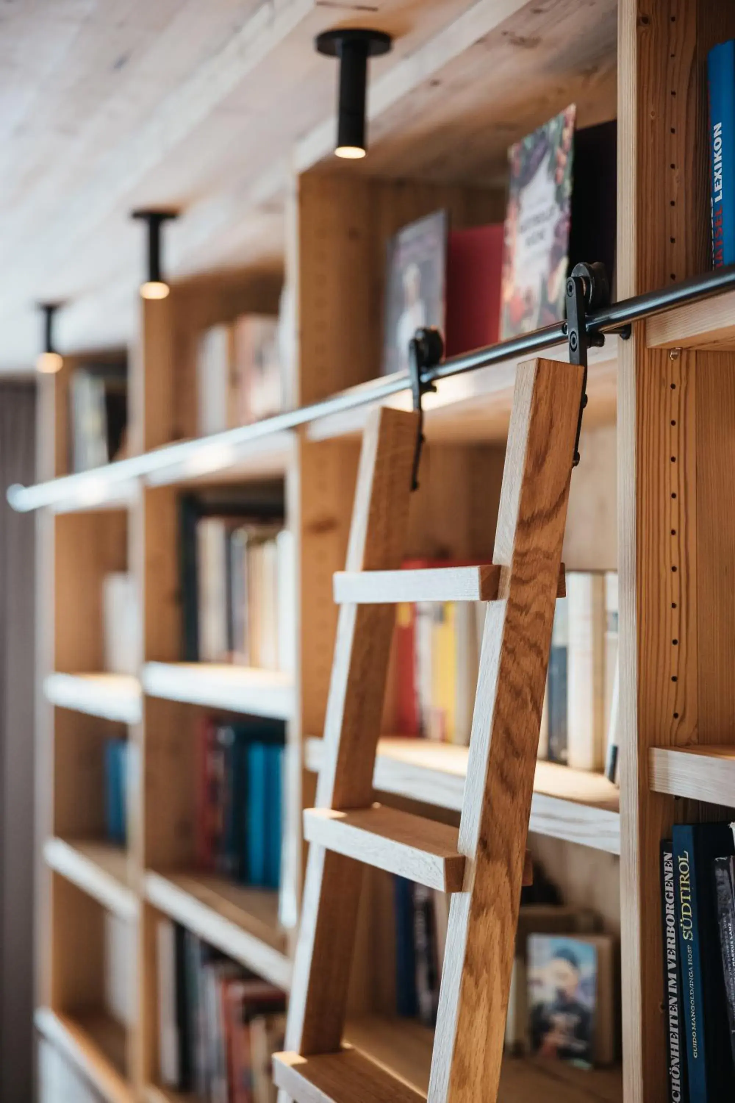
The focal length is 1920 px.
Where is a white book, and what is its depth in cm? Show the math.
Position in the image: (586, 671)
Opposite edges: (586, 571), (586, 768)
Size in the image = 768 - 571 = 197 px
Physical size ≈ 24.0 cm
Depth = focal length × physical size / size in the image = 1920 × 24.0 / 197 = 233.9 cm
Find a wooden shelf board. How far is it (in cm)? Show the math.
Position in the image: (445, 789)
Opposite edges: (307, 742), (619, 817)
Size in the image = √((619 - 307)² + (817 - 742)²) = 321 px
Physical size ≈ 38.7 cm
Depth = focal length × physical size / size in the image = 1920 × 38.7 / 321 = 231.5 cm
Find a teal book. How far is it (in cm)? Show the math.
Position in the image: (257, 813)
Opposite edges: (257, 743), (257, 885)
Size in the image = 885 - 743 = 142 px
Physical size ≈ 24.9 cm
Depth = focal length × physical size / size in the image = 1920 × 24.9 / 142 = 336.7 cm
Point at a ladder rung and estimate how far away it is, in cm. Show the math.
Position in the image: (422, 586)
Opposite edges: (334, 588), (563, 579)
Size in the image = √((563 - 334)² + (588 - 579)²) = 229 px
Physical size ≈ 25.3 cm
Depth = focal length × physical size / size in the image = 1920 × 25.3 / 229 = 212.1 cm
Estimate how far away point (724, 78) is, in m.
2.010
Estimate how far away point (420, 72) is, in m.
2.399
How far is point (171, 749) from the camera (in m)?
3.443
